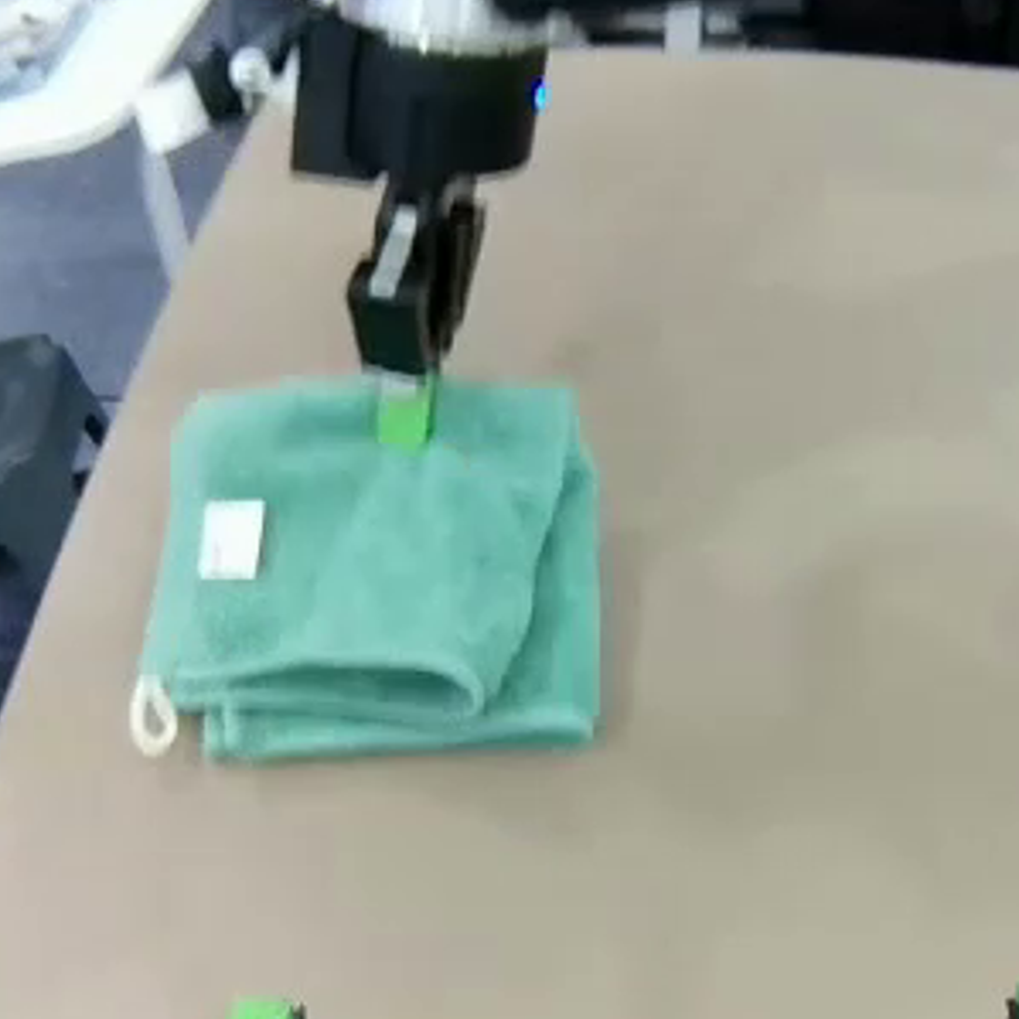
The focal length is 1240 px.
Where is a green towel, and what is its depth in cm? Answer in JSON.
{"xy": [414, 611], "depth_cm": 48.0}
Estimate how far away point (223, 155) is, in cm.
234.4
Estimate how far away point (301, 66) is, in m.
0.408
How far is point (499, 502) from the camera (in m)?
0.511
